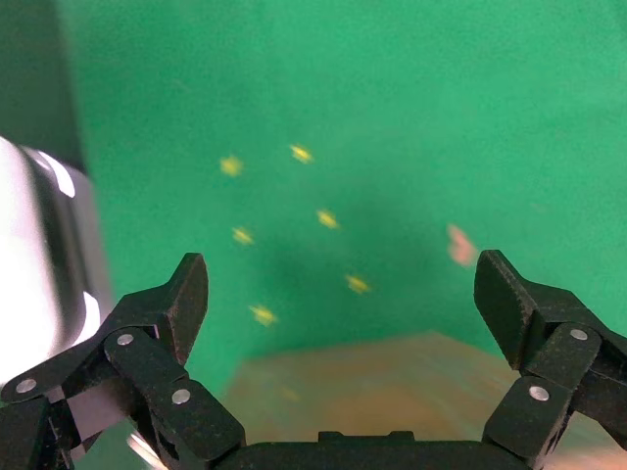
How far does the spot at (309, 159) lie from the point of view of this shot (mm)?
384 millimeters

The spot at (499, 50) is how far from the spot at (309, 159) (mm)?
198 millimeters

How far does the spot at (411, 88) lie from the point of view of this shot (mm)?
385 millimeters

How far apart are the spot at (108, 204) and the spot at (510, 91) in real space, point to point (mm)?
377 millimeters

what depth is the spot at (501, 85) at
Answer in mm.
383 millimeters

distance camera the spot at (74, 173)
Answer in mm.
395 millimeters

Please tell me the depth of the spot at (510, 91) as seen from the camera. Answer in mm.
383 millimeters

